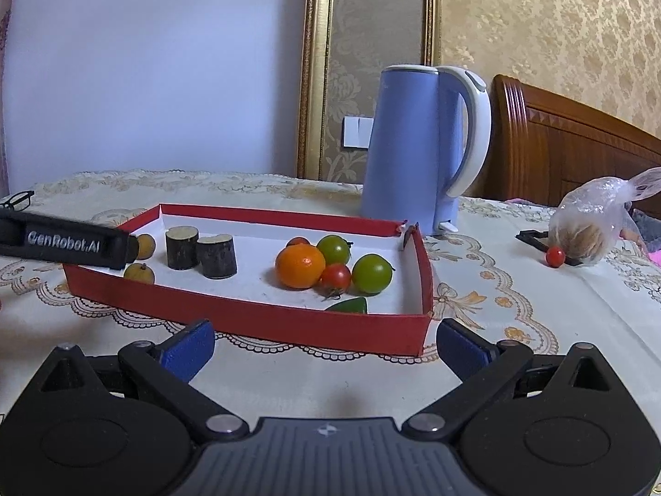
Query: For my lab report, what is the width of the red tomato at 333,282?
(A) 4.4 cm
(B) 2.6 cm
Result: (B)
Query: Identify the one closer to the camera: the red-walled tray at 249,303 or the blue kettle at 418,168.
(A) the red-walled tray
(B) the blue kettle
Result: (A)
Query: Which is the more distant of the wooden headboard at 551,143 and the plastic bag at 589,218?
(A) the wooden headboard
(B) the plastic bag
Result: (A)
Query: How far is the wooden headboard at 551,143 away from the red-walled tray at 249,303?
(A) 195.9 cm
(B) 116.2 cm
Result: (B)
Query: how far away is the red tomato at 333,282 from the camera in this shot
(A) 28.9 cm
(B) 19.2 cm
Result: (A)
